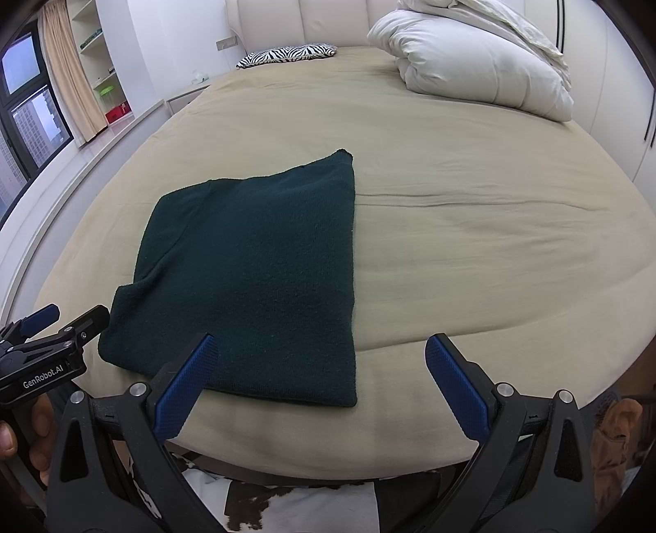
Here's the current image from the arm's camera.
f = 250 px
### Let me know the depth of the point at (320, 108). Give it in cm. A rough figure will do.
Roughly 48 centimeters.

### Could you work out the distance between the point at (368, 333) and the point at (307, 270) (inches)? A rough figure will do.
Roughly 3 inches.

